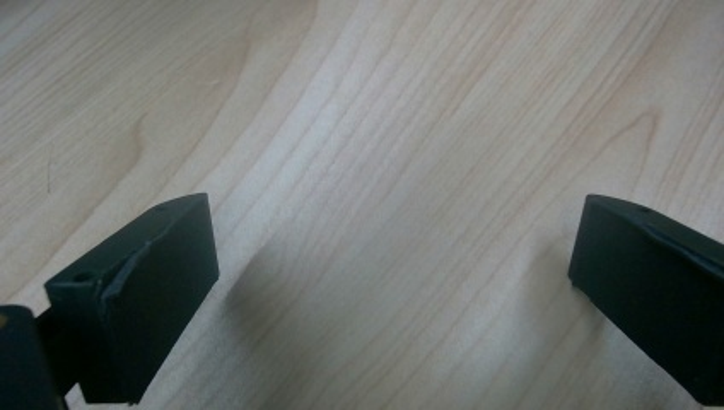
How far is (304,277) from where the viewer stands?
131mm

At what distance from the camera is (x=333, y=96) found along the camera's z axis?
153mm

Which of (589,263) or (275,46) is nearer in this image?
(589,263)

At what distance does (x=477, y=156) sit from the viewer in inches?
5.58

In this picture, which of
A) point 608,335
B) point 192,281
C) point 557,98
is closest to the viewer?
point 192,281

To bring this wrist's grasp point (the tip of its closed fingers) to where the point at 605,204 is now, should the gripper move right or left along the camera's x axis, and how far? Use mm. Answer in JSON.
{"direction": "right", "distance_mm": 46}

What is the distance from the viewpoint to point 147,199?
142mm

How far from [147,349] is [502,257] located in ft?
0.356

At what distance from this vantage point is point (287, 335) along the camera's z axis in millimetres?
125

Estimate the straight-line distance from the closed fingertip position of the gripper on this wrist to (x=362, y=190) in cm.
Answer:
3.1

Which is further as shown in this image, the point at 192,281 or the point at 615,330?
the point at 615,330

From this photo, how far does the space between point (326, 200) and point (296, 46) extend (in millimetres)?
72

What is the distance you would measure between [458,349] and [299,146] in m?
0.094

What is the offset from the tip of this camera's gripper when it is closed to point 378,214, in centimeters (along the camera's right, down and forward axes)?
(-0.4, 0.1, 2.5)

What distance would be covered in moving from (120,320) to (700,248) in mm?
102

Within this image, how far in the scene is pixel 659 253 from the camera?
7.1 centimetres

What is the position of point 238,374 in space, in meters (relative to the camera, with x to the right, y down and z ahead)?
(-0.041, 0.056, 0.122)

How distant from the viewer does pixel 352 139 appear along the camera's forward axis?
14.6 centimetres

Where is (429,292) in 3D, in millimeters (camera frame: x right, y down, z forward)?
(23, 30, 127)

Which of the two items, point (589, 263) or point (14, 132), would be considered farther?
point (14, 132)

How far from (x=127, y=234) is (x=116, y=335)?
0.020 meters

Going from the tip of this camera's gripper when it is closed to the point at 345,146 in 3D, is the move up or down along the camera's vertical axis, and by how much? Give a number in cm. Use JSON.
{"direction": "up", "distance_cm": 2.5}

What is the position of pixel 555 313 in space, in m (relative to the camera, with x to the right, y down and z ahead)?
(0.065, 0.036, 0.123)

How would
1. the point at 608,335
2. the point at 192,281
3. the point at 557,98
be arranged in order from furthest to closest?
the point at 557,98 → the point at 608,335 → the point at 192,281

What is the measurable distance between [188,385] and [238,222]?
0.185 feet

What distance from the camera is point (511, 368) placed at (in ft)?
0.390

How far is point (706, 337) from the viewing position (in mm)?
65
